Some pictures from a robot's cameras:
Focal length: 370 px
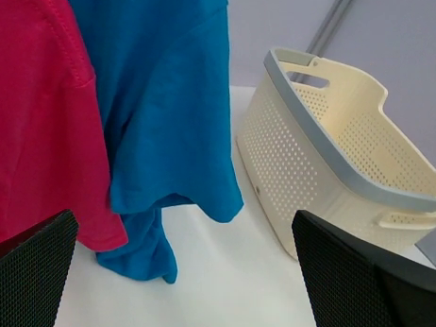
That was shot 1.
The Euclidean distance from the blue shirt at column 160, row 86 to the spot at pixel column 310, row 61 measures 21.2 inches.
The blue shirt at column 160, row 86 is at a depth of 10.7 inches.
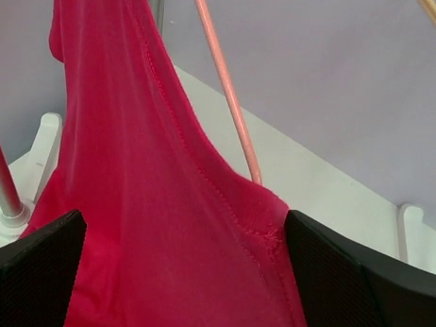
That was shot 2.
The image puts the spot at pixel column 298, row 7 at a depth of 20.3 inches.
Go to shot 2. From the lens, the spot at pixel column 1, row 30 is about 17.1 inches away.
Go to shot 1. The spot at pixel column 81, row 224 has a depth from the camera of 13.5 inches.
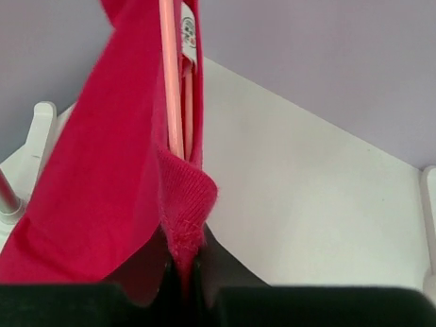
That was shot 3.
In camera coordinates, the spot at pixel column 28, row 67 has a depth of 20.0 inches.
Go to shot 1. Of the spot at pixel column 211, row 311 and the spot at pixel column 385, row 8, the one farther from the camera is the spot at pixel column 385, row 8.
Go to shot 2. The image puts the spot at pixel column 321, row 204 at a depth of 23.4 inches.
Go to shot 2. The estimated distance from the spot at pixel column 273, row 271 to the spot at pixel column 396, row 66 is 17.1 inches.
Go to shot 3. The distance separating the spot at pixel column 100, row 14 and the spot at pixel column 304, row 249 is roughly 18.6 inches.
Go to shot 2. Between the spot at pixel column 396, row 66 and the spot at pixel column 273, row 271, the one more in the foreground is the spot at pixel column 273, row 271.
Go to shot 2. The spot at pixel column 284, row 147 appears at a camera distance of 25.7 inches.
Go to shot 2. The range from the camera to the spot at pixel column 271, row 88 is 24.7 inches.
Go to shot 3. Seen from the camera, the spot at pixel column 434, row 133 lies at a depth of 20.8 inches.
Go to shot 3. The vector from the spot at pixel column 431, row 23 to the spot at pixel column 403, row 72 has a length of 2.7 inches.
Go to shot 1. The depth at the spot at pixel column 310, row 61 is 29.2 inches.
